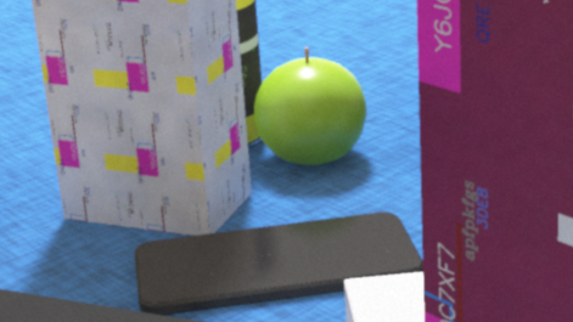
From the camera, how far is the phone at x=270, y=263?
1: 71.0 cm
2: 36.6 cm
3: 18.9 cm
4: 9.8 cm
1
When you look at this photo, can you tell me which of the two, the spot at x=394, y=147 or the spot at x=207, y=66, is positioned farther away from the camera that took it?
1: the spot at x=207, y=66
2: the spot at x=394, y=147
2
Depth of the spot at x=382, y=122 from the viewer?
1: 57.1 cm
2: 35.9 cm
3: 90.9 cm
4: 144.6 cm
3
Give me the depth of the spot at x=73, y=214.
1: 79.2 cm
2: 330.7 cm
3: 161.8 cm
1
